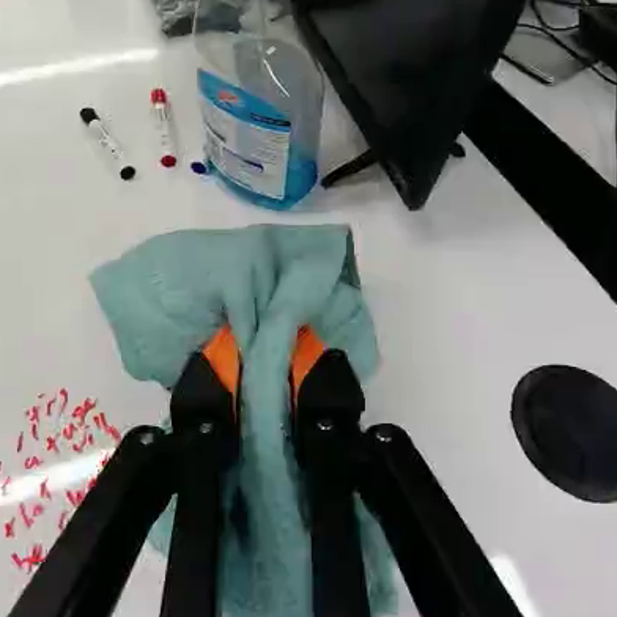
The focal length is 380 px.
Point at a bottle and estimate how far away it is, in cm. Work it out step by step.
Location: (258, 77)
Edges: (197, 49), (300, 42)
Apparent size = √((300 − 197)² + (49 − 42)²) = 103 px
Actual size ≈ 7.4 cm
Distance from the camera = focal length × actual size ÷ apparent size = 380 × 7.4 ÷ 103 = 27.3 cm
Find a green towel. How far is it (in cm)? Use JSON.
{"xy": [269, 279], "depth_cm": 16.1}
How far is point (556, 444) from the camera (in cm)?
25.1
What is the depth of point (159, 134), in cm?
40.5
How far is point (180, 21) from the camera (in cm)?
51.7
